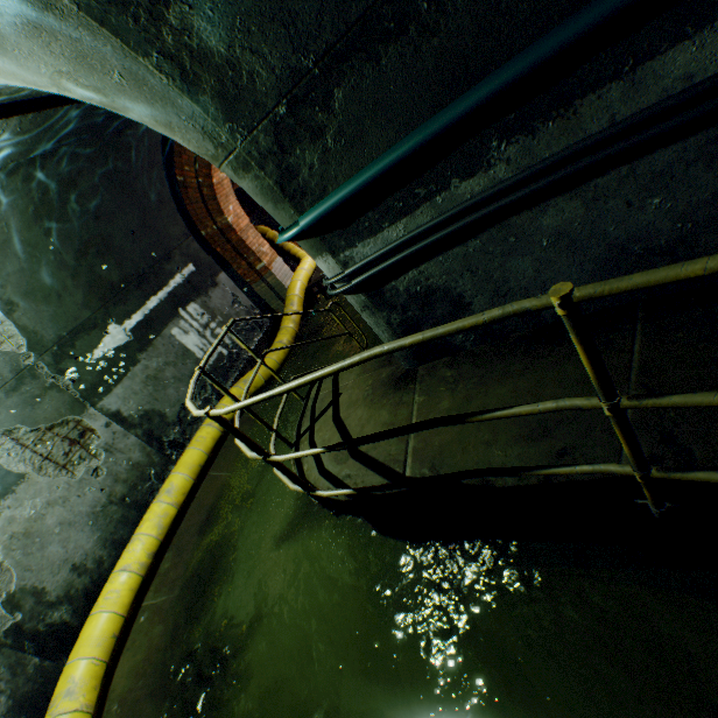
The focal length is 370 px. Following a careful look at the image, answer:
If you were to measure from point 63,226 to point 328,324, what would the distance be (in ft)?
16.1

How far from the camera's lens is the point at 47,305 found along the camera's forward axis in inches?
208

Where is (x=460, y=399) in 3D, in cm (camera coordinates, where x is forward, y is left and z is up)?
(286, -79, -31)

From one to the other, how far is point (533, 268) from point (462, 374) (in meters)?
0.96

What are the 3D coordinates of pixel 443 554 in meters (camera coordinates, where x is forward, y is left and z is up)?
(3.00, -0.69, -1.58)

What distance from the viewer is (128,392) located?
6005 millimetres

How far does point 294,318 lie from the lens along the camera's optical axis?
8.33 m

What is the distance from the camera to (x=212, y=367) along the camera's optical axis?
746cm

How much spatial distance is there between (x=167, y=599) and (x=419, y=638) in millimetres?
3494

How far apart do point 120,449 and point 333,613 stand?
163 inches

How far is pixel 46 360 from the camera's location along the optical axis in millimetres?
5192

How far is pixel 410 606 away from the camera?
300 cm

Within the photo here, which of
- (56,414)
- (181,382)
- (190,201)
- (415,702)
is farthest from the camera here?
(190,201)

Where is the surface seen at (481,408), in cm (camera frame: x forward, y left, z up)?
(266, -88, -36)

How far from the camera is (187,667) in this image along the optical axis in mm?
3819

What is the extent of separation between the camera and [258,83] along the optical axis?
2103mm

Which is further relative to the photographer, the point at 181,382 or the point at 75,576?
the point at 181,382

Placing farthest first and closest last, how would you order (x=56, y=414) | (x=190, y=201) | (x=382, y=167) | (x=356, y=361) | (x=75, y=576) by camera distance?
(x=190, y=201)
(x=56, y=414)
(x=75, y=576)
(x=382, y=167)
(x=356, y=361)

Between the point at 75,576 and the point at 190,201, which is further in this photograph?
the point at 190,201

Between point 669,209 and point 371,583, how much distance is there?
3.53 metres

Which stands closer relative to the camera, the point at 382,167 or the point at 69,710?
the point at 382,167

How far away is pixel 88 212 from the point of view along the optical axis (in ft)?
18.8

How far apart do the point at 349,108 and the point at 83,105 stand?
3.81m
